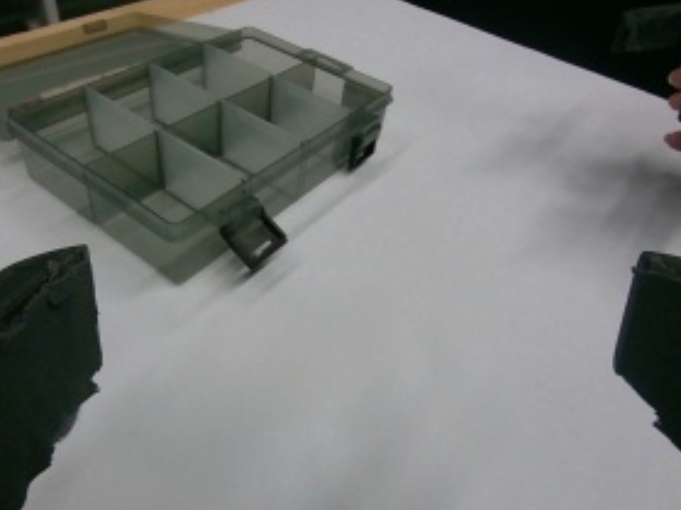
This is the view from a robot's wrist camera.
Based on this photo, what's the distance between pixel (203, 386) and pixel (252, 164)? In inches, please. Format: JSON Answer: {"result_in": 5.9}
Please compute the straight-line distance between pixel (350, 369) and pixel (69, 186). In inches, please. Format: JSON Answer: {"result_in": 6.8}
depth from camera for pixel (350, 369)
In inches, please. Format: JSON Answer: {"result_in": 9.5}
